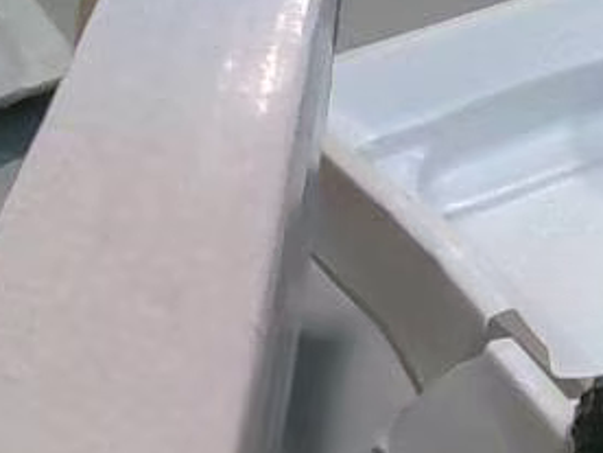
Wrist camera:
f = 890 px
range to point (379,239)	14.1 centimeters.
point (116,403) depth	6.3 centimeters.
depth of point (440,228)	13.3 centimeters.
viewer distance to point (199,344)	6.7 centimeters.
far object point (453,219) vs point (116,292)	Point (453,219).
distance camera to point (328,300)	17.4 centimeters.
